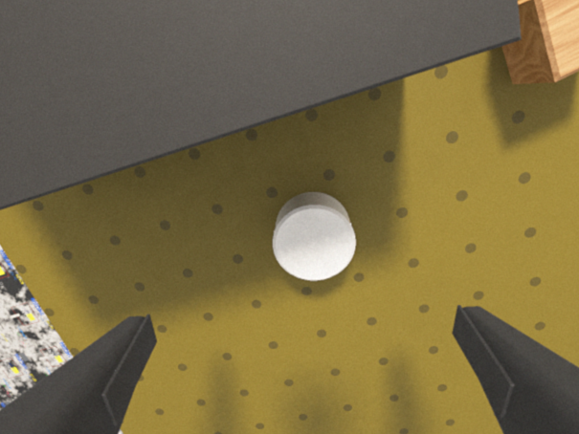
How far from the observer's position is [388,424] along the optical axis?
9.16 inches

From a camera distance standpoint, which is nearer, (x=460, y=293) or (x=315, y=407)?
(x=460, y=293)

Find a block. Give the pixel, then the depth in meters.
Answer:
[553, 35], 0.125 meters

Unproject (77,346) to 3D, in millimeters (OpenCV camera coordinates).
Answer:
(-134, 82, 220)

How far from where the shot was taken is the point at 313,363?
21.8cm

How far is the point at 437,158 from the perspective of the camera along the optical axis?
6.79 inches

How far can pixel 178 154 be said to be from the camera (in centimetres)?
17.6

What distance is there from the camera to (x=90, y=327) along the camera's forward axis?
0.704ft

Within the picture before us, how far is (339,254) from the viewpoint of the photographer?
0.165 metres

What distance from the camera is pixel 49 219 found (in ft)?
0.627

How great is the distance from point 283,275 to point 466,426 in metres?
0.164

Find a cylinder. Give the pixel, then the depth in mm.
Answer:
[313,236], 162 mm

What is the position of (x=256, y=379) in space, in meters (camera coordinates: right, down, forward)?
(-0.021, 0.104, 0.224)

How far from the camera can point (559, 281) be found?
0.632ft

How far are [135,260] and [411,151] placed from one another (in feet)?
0.524

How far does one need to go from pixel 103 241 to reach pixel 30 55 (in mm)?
134

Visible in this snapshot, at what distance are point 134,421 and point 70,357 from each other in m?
1.356

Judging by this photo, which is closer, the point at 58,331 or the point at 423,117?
the point at 423,117
